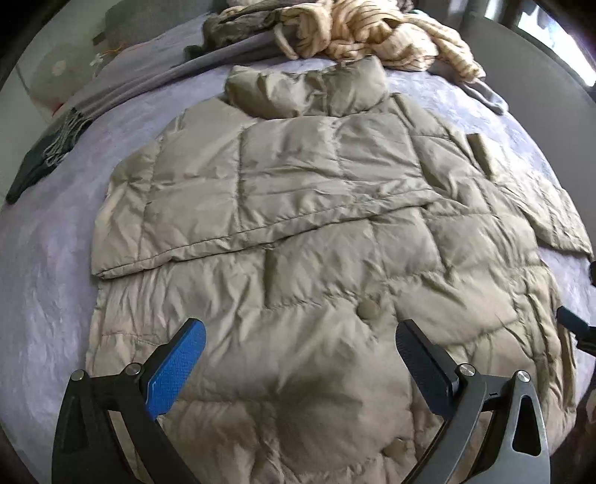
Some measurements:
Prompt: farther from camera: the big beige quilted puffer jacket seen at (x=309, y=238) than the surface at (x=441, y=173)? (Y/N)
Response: N

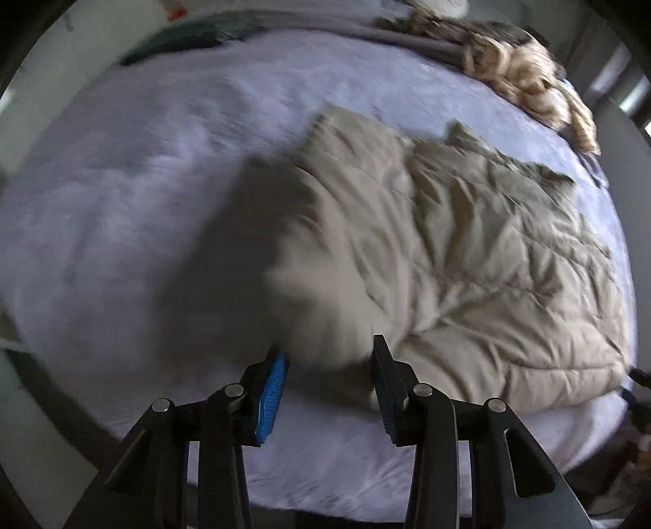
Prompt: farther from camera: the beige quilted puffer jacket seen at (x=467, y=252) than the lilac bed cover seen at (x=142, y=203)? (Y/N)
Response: N

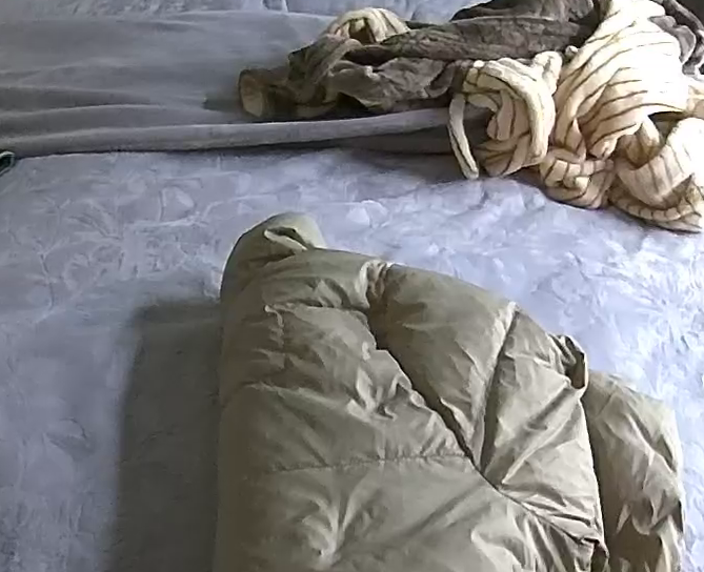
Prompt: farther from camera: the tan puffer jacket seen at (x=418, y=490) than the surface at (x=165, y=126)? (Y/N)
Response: N

